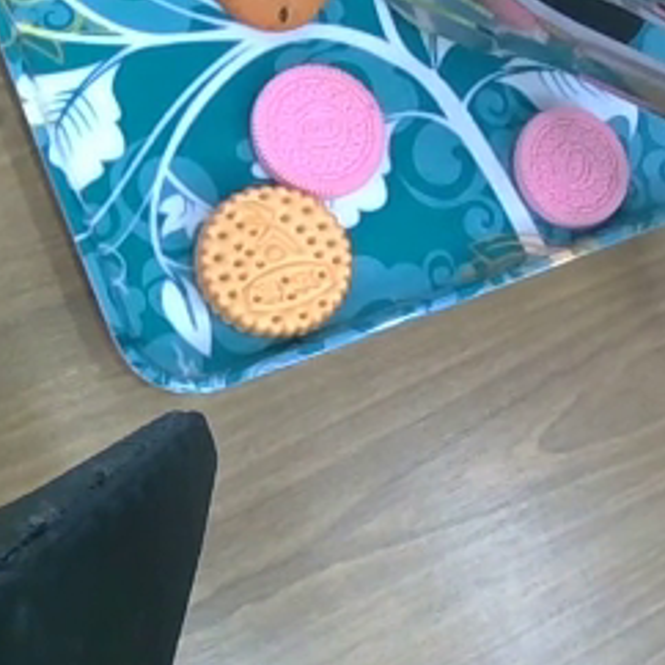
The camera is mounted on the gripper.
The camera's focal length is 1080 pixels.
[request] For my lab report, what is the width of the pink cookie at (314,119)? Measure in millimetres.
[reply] 44mm.
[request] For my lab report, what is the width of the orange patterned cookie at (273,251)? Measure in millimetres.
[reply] 47mm.
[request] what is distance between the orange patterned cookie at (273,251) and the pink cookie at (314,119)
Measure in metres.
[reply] 0.049m.
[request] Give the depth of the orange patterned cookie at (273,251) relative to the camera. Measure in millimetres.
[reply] 333mm.
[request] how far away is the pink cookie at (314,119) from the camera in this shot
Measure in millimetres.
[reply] 353mm.
